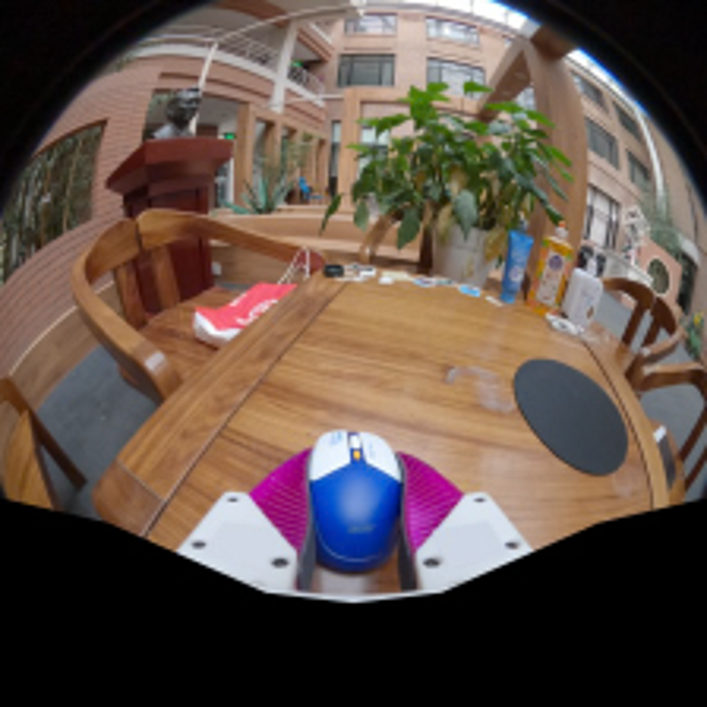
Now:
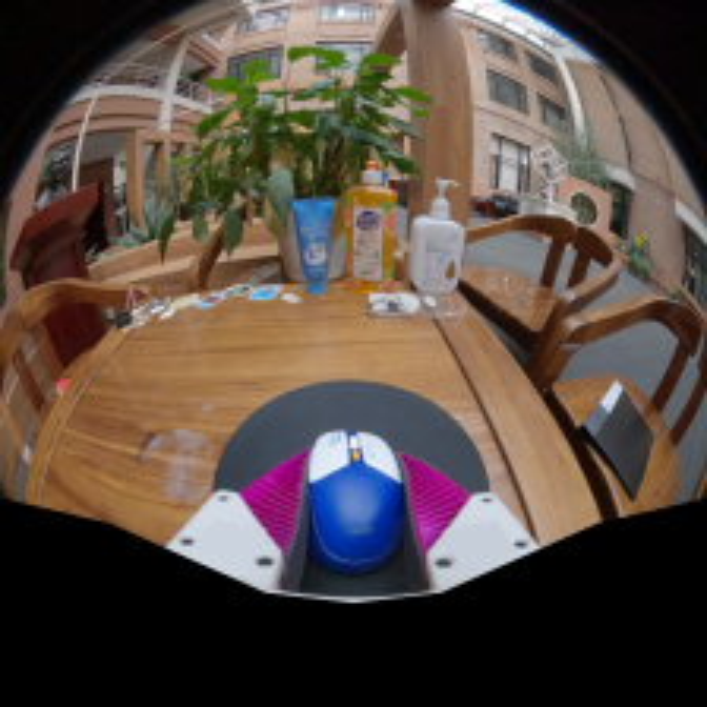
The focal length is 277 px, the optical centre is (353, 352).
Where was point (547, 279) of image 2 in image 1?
[627, 337]
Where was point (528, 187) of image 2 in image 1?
[614, 245]
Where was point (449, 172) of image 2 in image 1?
[567, 223]
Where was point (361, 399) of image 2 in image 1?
[569, 373]
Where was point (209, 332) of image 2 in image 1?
[447, 307]
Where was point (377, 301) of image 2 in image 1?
[552, 320]
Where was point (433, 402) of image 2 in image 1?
[597, 384]
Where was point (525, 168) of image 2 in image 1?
[614, 225]
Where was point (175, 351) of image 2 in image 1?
[424, 312]
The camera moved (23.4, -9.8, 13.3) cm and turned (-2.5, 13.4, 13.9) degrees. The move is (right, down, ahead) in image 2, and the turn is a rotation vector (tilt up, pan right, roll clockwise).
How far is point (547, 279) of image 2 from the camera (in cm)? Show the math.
In image 1: (627, 337)
Lens distortion: too large to triangulate
Estimated depth ≈ 105.3 cm
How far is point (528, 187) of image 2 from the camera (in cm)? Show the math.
In image 1: (614, 245)
Lens distortion: too large to triangulate
Estimated depth ≈ 498.4 cm
